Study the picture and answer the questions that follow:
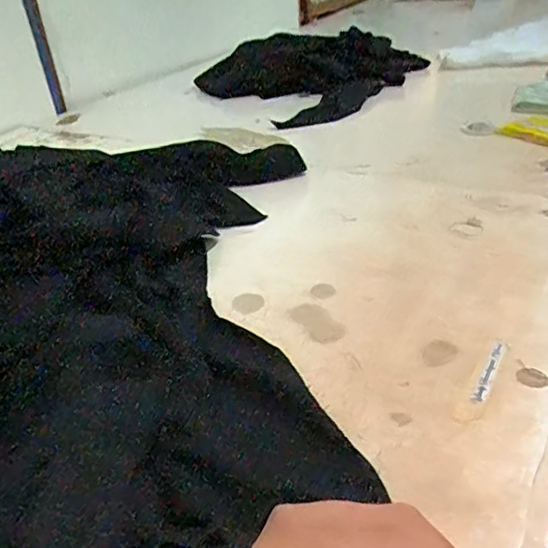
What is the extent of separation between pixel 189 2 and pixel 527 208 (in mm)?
860

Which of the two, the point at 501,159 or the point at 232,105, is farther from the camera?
the point at 232,105

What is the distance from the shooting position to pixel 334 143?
4.478 feet

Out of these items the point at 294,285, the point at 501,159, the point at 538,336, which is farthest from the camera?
the point at 501,159

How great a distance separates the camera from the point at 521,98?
1.088 meters

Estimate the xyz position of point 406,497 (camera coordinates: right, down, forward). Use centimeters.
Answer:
(9.5, 16.0, 40.0)

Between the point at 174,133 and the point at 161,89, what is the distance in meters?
0.110

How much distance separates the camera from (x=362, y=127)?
1355 millimetres

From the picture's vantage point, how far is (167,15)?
1275 mm

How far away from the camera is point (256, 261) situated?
27.29 inches

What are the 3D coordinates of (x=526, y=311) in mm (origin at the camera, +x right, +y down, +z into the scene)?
(255, 38, 562)

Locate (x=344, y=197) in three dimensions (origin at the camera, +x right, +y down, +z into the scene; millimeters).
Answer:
(106, -116, 840)

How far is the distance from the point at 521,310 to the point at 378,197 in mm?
298

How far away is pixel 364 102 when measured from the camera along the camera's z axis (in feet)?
4.136

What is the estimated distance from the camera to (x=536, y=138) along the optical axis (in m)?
0.875

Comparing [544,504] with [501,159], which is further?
[501,159]

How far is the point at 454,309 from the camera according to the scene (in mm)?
572

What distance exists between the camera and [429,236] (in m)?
0.712

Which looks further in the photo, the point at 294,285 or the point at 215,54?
the point at 215,54

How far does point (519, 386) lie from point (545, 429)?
0.162 ft

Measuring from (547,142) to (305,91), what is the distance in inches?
23.82

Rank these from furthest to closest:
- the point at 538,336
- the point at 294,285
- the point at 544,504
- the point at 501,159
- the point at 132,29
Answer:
1. the point at 132,29
2. the point at 501,159
3. the point at 294,285
4. the point at 538,336
5. the point at 544,504
